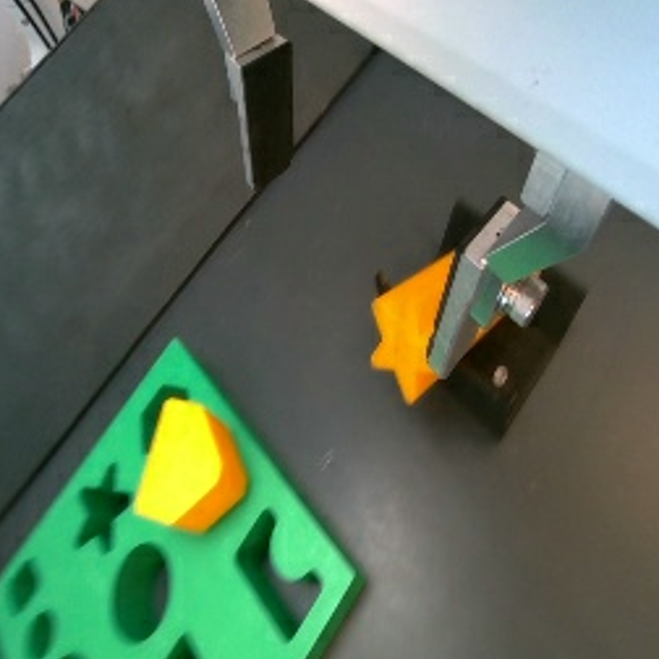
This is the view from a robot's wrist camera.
What's the range from the camera to the point at column 333, row 168 in centimeters? A rough figure will do. Just the number.
Answer:
47
The point at column 498, row 330 closer than the point at column 626, row 550? Yes or no?
Answer:
no
Range to the point at column 370, row 194 in centimeters? A rough figure will do. Just the number.
Answer:
44
how far apart the point at column 234, row 299 and the point at column 370, row 194
(Unit: centimeters) A rough figure will do. Just the number.
Answer:
17
